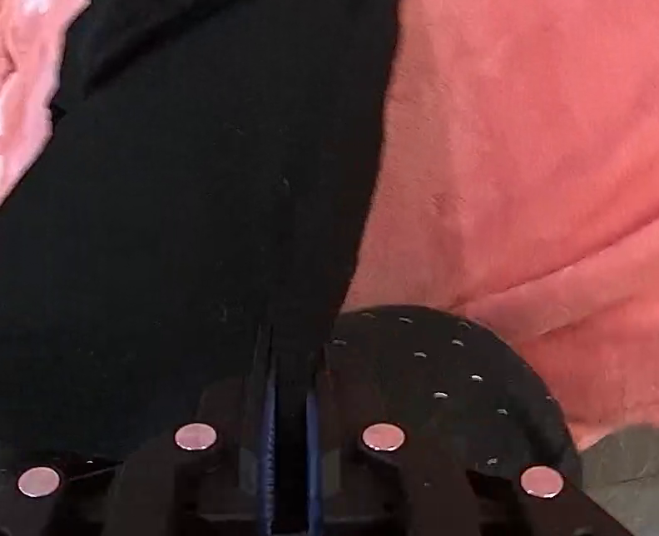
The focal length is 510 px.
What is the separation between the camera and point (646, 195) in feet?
0.67

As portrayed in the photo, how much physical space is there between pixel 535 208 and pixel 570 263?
0.03 metres

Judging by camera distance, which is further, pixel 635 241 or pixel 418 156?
pixel 418 156

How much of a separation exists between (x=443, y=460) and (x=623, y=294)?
172mm

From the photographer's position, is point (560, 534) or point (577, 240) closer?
point (560, 534)

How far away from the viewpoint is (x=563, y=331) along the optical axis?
223 millimetres

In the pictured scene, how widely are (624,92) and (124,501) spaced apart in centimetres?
26.3

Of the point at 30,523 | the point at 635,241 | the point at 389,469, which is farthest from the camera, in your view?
the point at 635,241

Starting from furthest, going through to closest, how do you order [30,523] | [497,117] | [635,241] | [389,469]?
[497,117]
[635,241]
[389,469]
[30,523]

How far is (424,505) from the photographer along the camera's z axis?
0.219 feet

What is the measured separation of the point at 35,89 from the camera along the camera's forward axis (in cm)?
61.8

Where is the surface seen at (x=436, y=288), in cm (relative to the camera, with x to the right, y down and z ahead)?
(5.3, 1.1, 25.3)

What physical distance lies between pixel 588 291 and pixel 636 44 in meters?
0.13

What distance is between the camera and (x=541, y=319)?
8.81 inches

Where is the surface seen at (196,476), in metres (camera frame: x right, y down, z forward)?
(-0.020, 0.034, 0.075)

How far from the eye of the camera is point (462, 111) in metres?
0.26

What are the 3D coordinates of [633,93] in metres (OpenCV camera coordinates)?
(0.155, -0.082, 0.216)

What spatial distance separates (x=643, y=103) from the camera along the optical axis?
21.3 centimetres

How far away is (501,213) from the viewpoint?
0.24 m

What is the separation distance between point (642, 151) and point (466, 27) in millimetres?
126

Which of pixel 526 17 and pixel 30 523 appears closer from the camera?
pixel 30 523

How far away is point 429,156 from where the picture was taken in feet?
0.88

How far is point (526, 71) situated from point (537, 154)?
49mm
